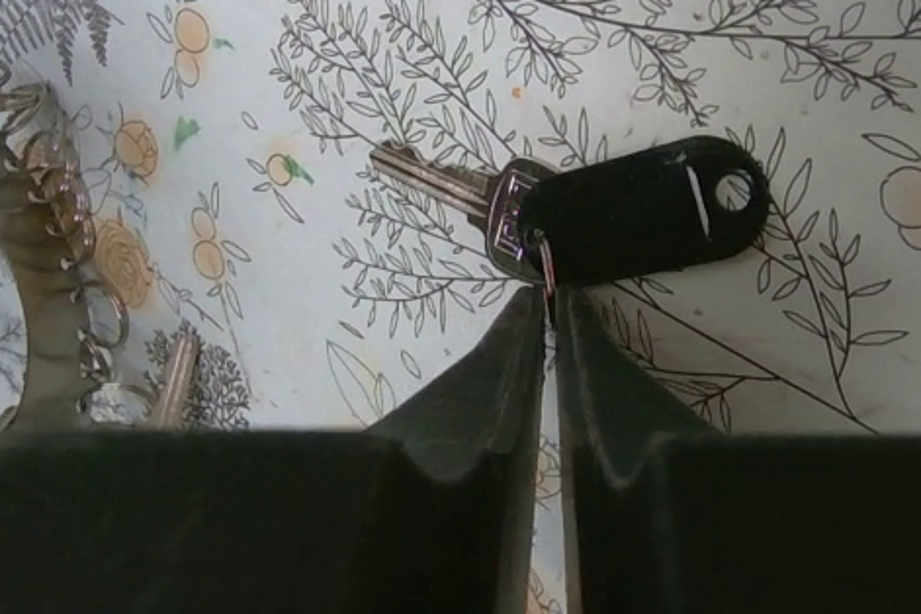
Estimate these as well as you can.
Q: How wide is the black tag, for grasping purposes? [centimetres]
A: about 2.1 centimetres
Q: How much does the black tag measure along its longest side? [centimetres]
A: about 4.7 centimetres
